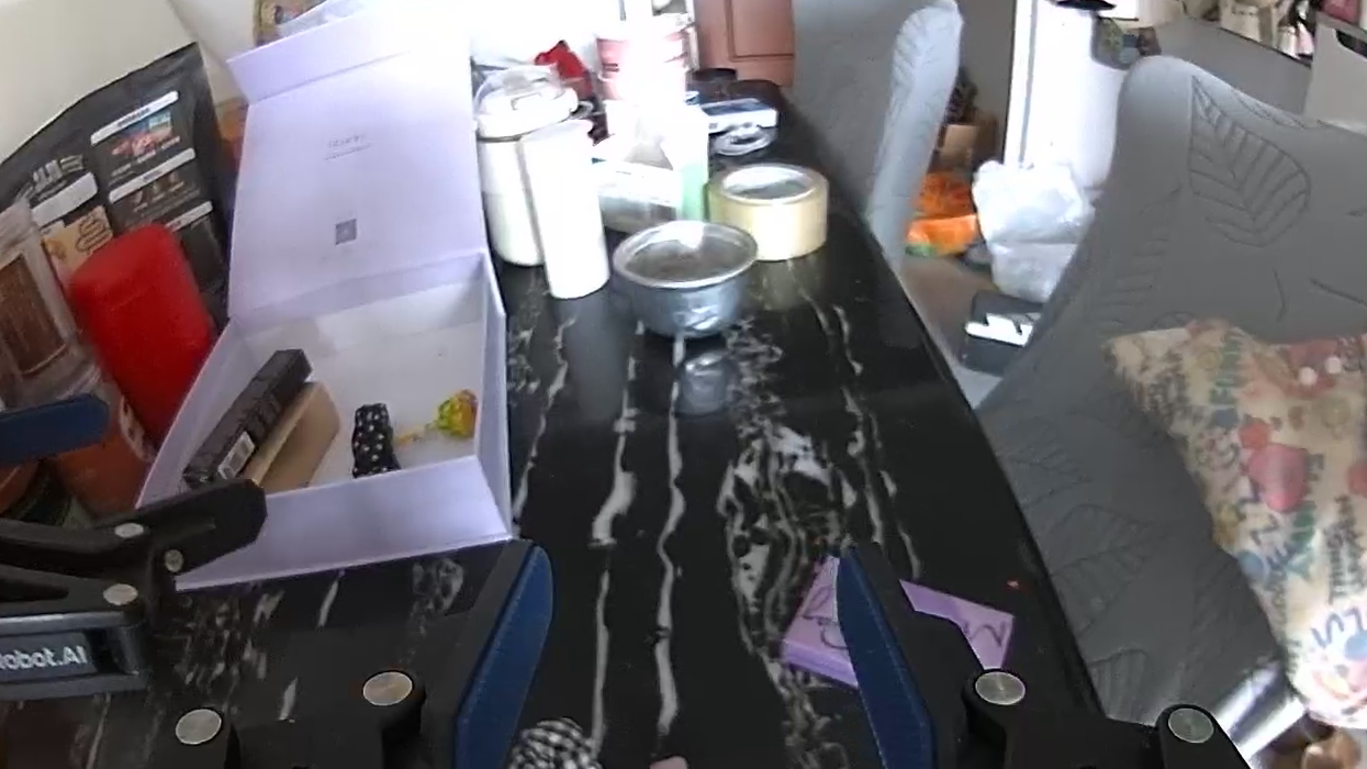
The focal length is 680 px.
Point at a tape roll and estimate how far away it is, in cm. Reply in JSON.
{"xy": [777, 203], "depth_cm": 52.3}
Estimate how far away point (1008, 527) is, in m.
0.314
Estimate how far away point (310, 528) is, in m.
0.302
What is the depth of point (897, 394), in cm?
40.3
